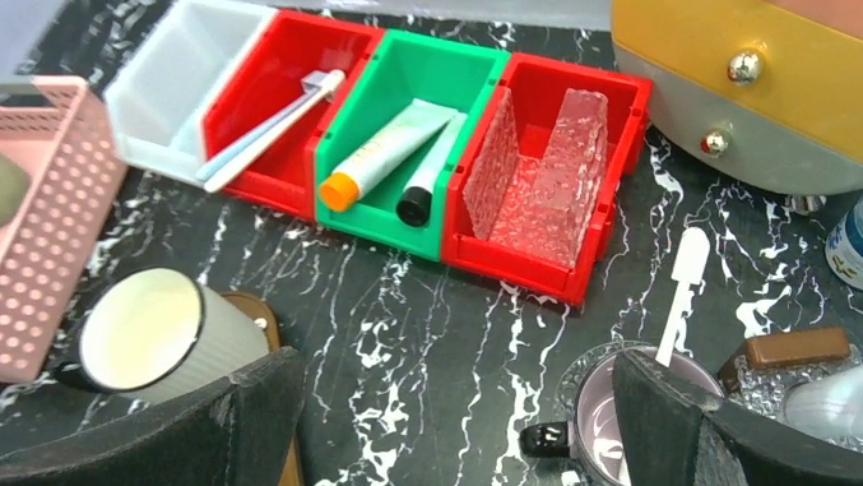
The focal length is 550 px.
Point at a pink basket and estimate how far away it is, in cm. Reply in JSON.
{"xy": [12, 265], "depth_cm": 46.0}
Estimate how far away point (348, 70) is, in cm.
55.0
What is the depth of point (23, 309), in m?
0.474
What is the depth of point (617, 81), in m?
0.433
